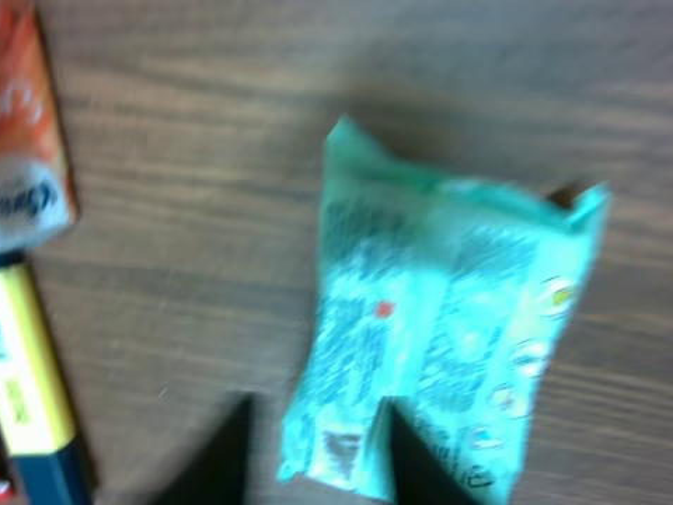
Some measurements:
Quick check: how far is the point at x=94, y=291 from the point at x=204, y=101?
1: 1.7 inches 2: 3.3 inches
2: 3.3 inches
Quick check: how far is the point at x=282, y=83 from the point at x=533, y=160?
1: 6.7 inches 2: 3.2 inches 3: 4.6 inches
2: 3.2 inches
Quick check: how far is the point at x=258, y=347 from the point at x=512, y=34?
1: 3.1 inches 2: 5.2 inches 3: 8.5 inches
2: 5.2 inches
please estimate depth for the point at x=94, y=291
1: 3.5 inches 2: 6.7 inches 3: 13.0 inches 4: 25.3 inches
2: 6.7 inches
